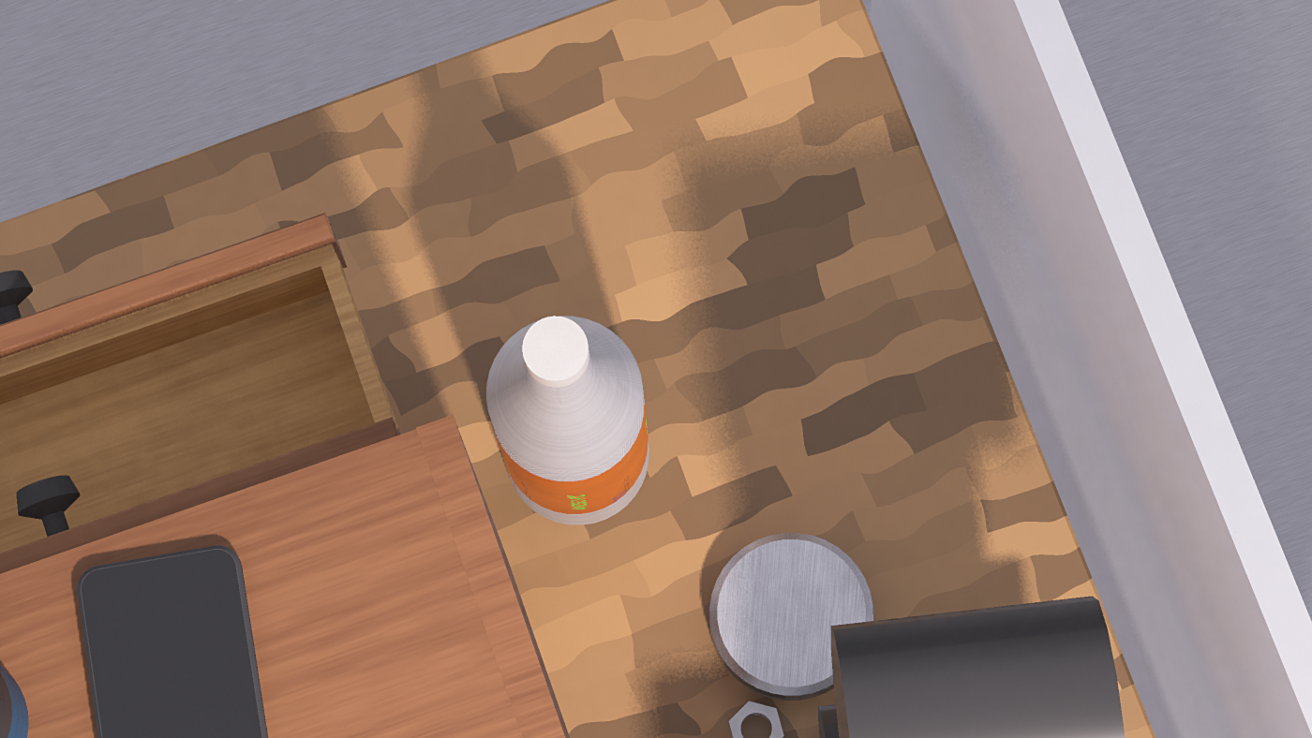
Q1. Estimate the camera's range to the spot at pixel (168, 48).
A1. 2.79 meters.

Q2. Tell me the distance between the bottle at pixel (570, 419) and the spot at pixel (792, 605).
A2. 0.23 meters.

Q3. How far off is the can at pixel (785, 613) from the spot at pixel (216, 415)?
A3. 0.37 meters.

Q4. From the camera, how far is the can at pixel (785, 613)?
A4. 2.05 meters.

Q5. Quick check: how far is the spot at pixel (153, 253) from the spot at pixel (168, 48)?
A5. 0.68 meters.

